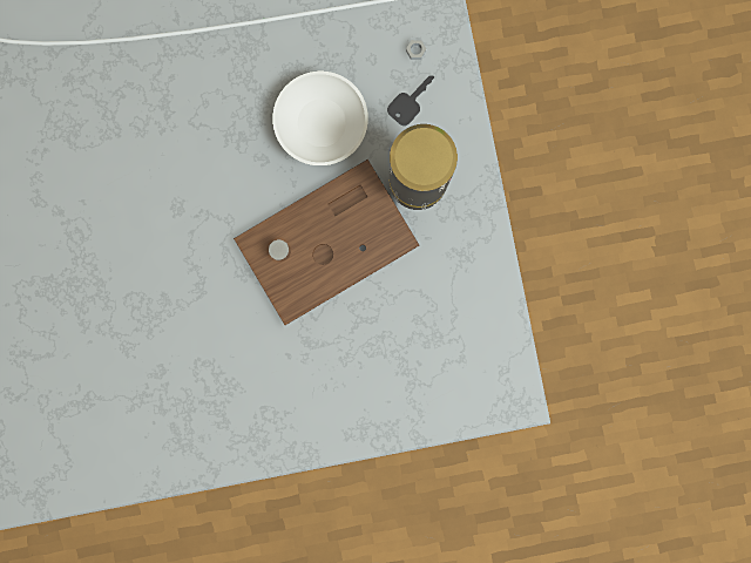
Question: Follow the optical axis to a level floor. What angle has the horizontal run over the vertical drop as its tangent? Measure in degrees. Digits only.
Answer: 3

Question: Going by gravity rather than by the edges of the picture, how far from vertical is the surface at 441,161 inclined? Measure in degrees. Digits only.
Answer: 90

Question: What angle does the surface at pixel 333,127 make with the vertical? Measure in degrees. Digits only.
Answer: 90

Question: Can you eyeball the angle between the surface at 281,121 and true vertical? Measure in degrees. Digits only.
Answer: 39

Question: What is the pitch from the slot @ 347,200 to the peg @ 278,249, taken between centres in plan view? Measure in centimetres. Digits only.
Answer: 7.6

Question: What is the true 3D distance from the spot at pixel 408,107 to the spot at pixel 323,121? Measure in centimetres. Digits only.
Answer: 8.0

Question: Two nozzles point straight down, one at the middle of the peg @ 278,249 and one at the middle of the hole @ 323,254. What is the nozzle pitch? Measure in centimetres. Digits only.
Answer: 3.8

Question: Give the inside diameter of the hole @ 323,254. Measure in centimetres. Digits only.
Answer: 1.9

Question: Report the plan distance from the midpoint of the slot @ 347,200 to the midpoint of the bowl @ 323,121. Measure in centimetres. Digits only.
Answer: 7.6

